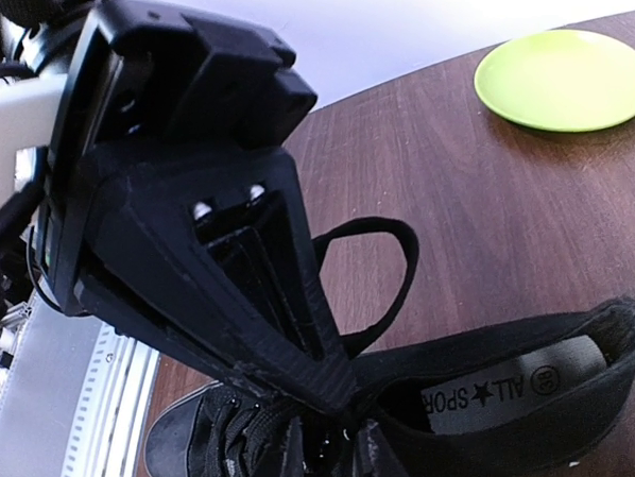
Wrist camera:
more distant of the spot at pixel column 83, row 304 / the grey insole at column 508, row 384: the grey insole at column 508, row 384
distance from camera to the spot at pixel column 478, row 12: 12.8 inches
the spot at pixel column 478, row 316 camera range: 6.8 inches
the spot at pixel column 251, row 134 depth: 3.9 inches
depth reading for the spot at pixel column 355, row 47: 15.0 inches
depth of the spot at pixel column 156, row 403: 9.9 inches
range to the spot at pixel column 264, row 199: 4.0 inches
